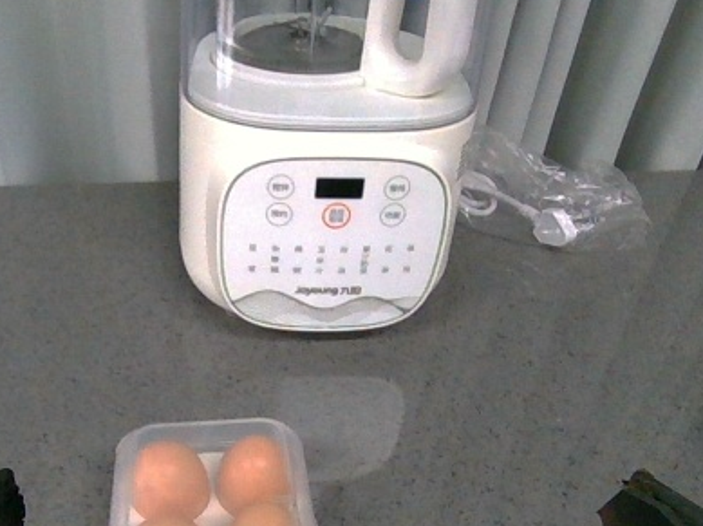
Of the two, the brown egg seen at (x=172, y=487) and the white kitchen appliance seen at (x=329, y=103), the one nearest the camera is the brown egg.
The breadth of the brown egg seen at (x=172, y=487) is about 4 centimeters.
